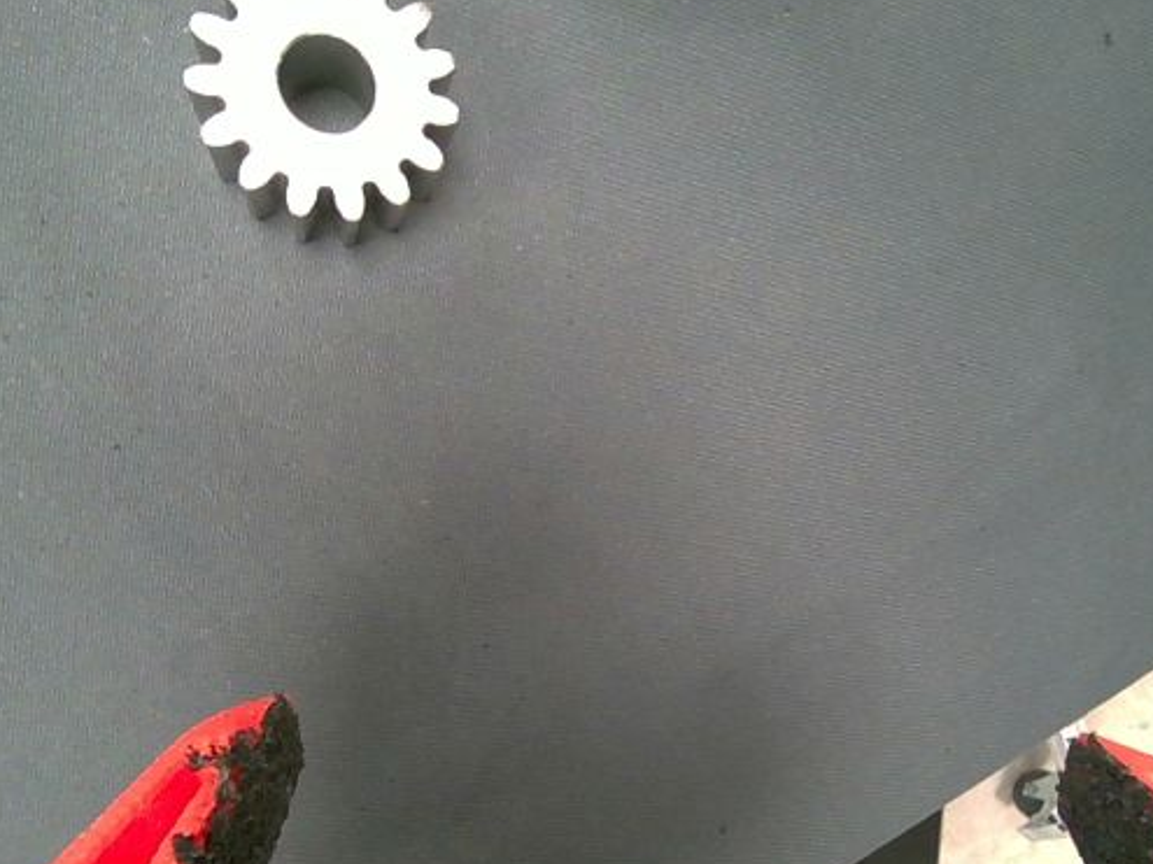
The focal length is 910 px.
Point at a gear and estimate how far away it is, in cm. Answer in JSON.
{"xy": [296, 33], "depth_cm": 13.7}
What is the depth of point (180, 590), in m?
0.164
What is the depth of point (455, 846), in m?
0.186
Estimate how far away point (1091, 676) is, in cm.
22.8
